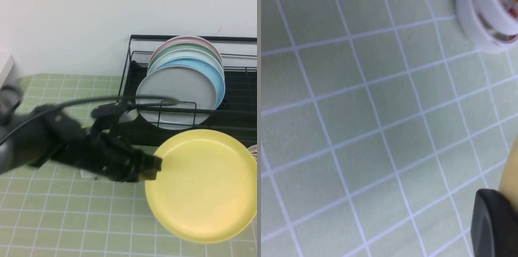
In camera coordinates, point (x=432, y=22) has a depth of 32.8 centimetres.
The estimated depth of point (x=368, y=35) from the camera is 28.6 centimetres.
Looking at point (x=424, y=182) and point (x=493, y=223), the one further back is point (x=424, y=182).
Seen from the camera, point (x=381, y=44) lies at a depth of 29.2 centimetres.
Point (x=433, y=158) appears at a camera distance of 30.1 centimetres.
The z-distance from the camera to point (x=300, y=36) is 25.2 centimetres.
